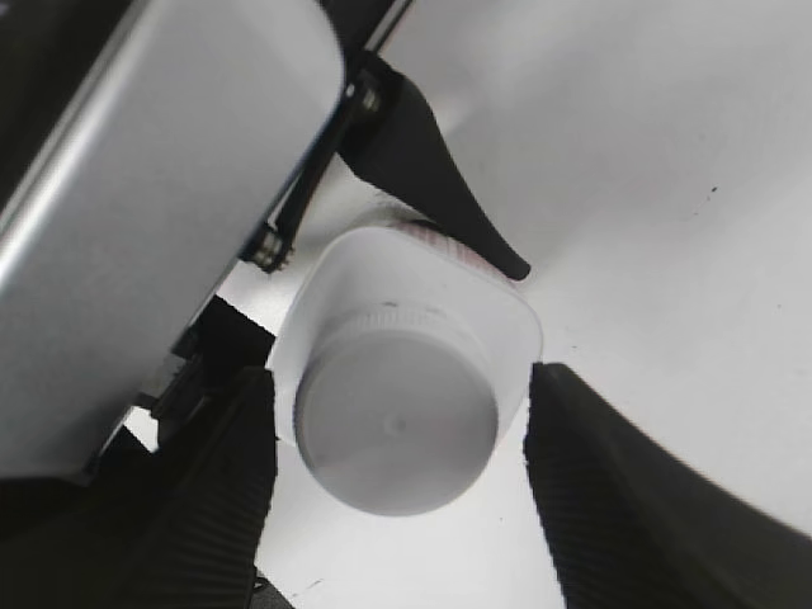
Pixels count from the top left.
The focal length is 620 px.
If the end effector should aim straight at the cap at [392, 426], what in-plane move is needed (cm)?
0.2 cm to the left, 0.3 cm down
